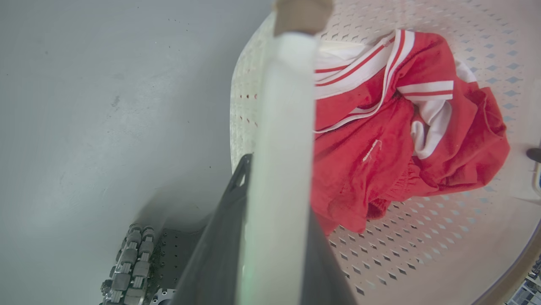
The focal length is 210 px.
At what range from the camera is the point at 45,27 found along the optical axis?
0.888ft

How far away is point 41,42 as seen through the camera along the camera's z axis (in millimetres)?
275
